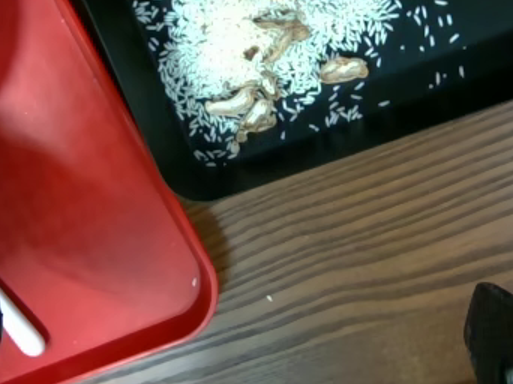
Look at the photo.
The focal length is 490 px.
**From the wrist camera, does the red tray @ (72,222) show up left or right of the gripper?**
That's left.

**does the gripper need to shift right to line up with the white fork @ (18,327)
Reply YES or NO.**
NO

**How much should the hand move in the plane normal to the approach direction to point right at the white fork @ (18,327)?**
Move the gripper 164 mm left and 222 mm down.

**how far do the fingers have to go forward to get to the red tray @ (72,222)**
Roughly 215 mm.

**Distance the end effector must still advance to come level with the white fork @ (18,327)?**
199 mm forward.

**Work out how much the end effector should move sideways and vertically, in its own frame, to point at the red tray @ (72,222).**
To center the red tray @ (72,222) on the tool axis, the gripper moves 115 mm left and 136 mm down.

